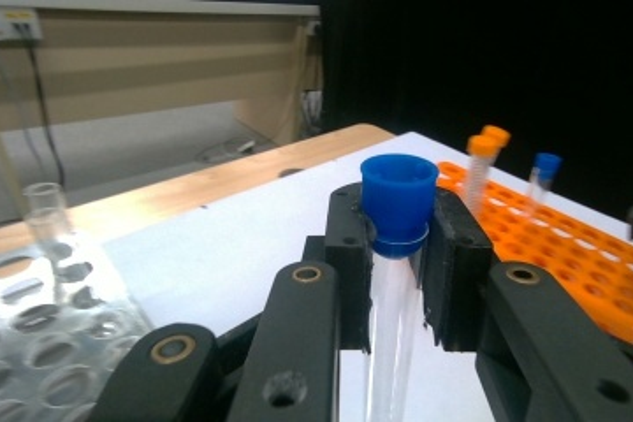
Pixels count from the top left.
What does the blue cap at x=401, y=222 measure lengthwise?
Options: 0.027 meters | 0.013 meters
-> 0.027 meters
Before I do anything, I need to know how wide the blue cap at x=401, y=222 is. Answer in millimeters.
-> 17 millimeters
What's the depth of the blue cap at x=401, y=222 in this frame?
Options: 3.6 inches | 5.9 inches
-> 3.6 inches
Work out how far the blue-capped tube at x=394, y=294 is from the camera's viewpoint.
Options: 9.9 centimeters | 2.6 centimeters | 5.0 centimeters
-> 9.9 centimeters
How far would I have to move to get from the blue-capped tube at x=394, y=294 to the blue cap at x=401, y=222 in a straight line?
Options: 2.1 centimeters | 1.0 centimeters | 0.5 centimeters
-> 2.1 centimeters
